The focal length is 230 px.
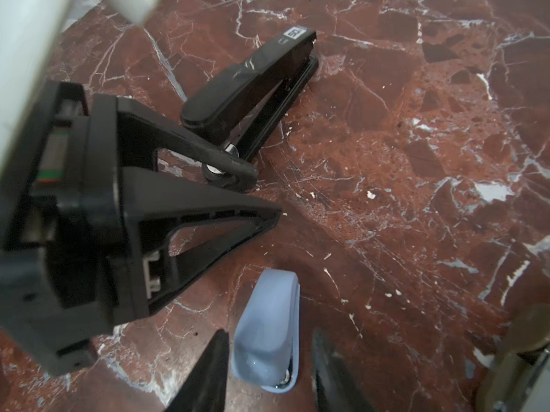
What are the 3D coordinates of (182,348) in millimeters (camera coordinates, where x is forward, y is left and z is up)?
(155, 63, -90)

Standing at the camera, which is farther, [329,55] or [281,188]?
[329,55]

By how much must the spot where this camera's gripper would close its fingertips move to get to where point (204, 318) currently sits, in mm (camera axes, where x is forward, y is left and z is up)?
(66, 45, -22)

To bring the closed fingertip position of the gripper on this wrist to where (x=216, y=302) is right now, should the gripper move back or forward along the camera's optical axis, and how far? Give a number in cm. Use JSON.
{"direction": "forward", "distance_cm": 6.9}

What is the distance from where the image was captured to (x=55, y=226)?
0.204 feet

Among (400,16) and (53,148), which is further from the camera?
(400,16)

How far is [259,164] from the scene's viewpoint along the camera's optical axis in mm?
200

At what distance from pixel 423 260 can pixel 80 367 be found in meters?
0.184

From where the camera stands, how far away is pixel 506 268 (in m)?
0.146

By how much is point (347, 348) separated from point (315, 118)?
0.168 meters

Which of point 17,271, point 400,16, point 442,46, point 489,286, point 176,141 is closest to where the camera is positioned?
point 17,271

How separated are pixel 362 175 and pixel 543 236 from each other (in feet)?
0.366

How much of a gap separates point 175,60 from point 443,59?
0.276 m

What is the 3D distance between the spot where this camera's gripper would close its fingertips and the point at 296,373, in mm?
64

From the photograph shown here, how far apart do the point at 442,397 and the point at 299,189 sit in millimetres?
143

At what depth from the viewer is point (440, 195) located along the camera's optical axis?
6.63 inches

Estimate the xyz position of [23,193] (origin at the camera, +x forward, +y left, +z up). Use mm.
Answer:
(61, 68, 3)

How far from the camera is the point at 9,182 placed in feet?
0.200

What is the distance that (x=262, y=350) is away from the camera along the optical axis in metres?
0.105

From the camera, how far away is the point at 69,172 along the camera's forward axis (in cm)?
6.8

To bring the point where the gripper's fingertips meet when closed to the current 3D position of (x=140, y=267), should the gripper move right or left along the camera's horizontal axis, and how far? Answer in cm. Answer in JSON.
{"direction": "left", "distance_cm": 4.3}

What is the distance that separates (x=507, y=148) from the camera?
0.174m

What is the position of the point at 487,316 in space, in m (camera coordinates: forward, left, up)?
(0.139, -0.123, -0.060)

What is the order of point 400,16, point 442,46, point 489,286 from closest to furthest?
point 489,286 < point 442,46 < point 400,16

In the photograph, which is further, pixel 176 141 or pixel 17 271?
pixel 176 141

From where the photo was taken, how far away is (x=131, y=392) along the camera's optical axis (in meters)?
0.149

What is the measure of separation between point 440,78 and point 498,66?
0.045 m
